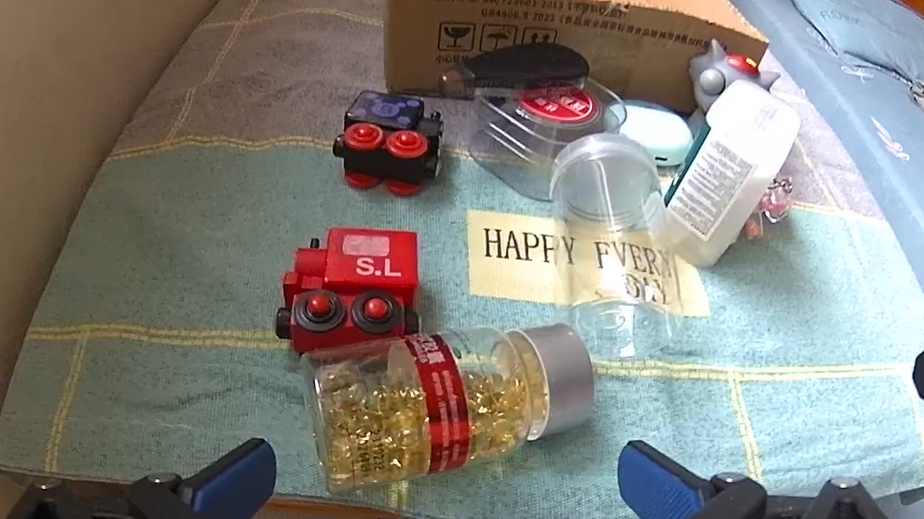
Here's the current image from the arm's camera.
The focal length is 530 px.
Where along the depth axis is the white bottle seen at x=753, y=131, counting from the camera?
Somewhere near 0.197 m.
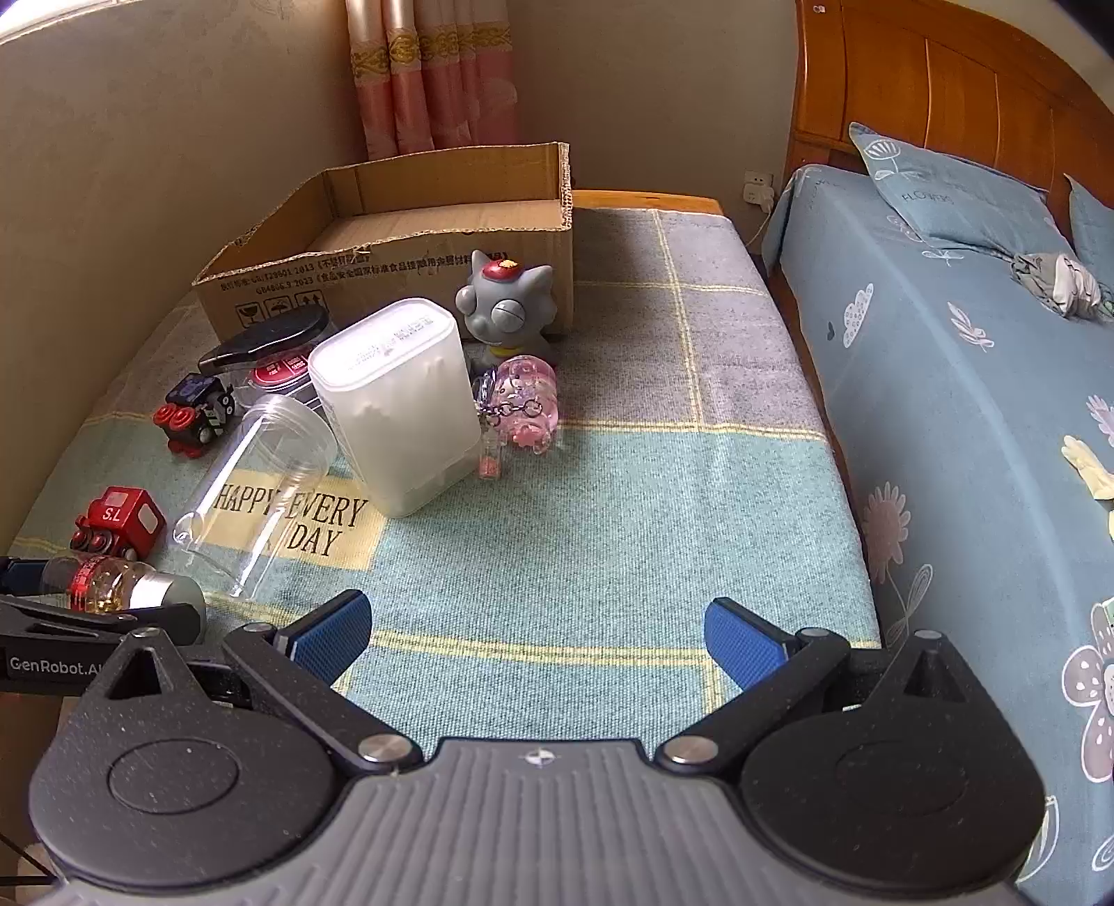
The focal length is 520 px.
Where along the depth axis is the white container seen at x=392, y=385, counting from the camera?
Somewhere near 0.198 m.
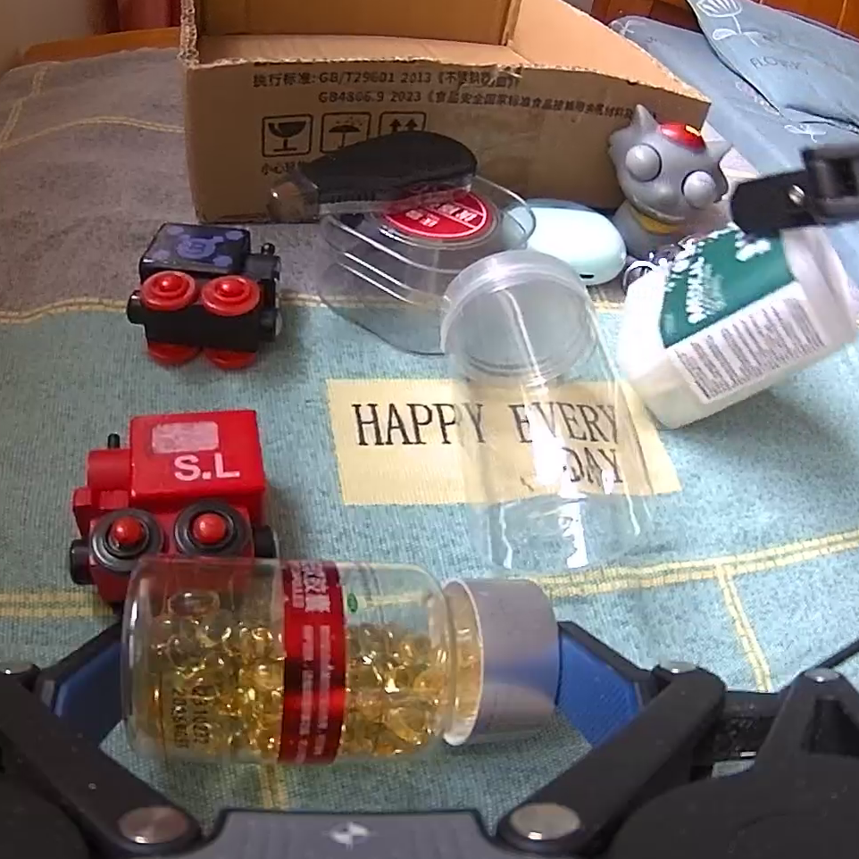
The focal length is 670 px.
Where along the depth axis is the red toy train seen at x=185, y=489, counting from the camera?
Somewhere near 0.167 m.
